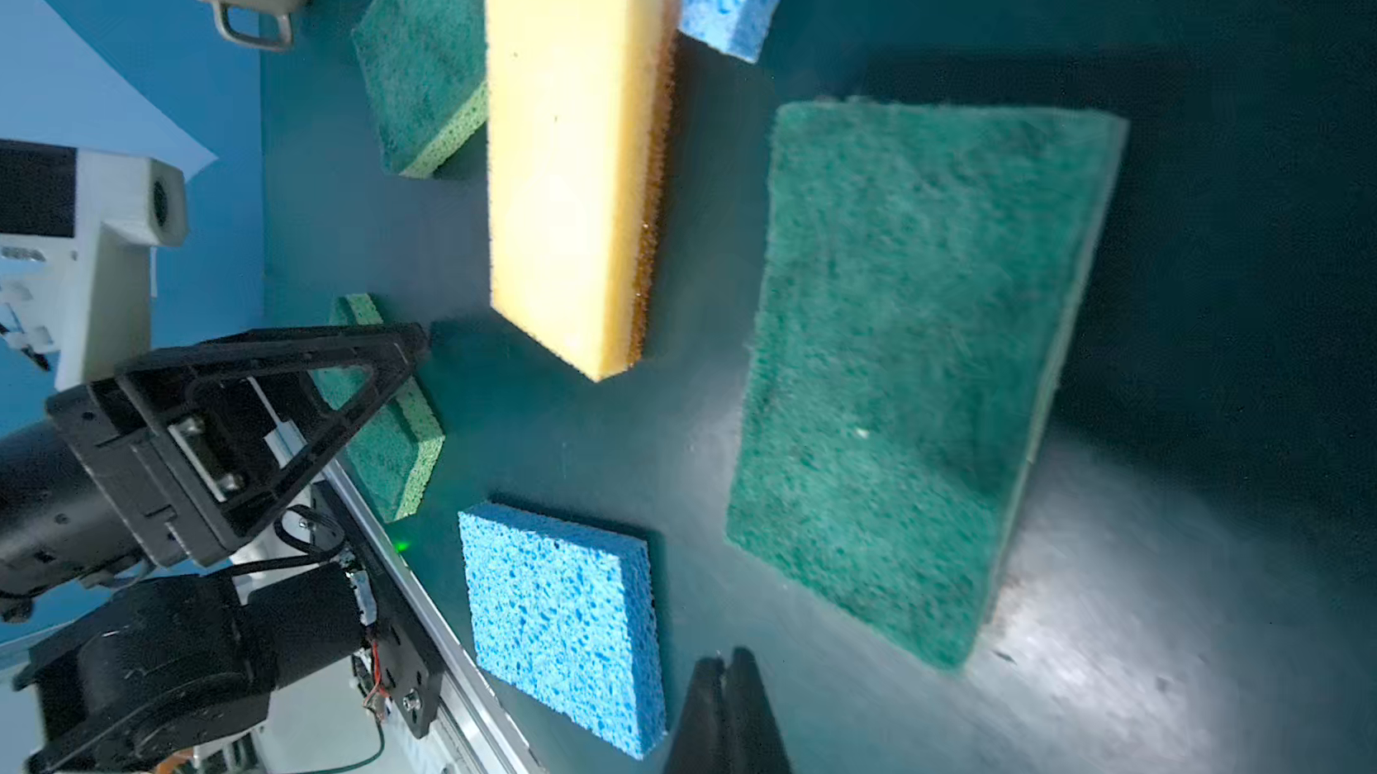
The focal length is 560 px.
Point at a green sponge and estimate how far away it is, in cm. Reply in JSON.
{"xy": [937, 211], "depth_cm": 11.7}
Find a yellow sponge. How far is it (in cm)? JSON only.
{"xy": [579, 28], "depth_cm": 15.8}
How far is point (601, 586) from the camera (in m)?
0.213
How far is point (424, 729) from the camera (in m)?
0.367
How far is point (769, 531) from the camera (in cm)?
15.6
